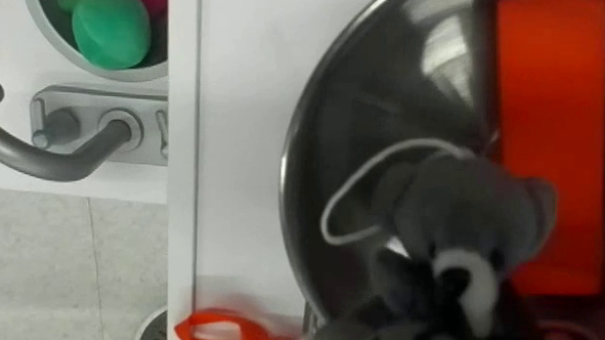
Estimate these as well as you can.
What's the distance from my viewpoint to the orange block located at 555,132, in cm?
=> Approximately 19.6 centimetres
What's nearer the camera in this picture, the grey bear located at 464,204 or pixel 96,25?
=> The grey bear located at 464,204
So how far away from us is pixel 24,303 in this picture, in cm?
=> Approximately 122.8 centimetres
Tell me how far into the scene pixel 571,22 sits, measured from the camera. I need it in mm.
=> Approximately 188 millimetres
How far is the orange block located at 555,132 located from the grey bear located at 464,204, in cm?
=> Approximately 6.0 centimetres
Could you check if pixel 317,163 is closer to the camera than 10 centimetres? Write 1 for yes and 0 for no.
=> 0
